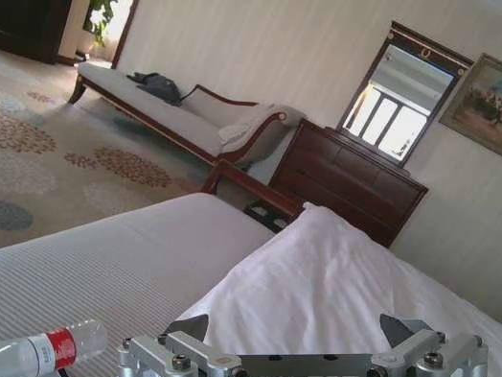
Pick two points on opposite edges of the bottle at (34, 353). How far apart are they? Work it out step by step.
Actual span ~ 6.0 cm
Opposite edges: (30, 337), (40, 376)
Span in the image = sqrt((40 - 30)**2 + (376 - 337)**2) = 40 px
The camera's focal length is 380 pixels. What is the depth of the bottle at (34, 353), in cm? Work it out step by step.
Distance = focal length * actual span / span in the image = 380 * 6.0 / 40 = 57.0 cm
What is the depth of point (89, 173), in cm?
232.8
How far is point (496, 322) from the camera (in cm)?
159.5
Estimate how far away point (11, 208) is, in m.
1.659
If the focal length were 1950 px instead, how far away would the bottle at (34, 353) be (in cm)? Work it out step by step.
Distance = focal length * actual span / span in the image = 1950 * 6.0 / 40 = 292.5 cm
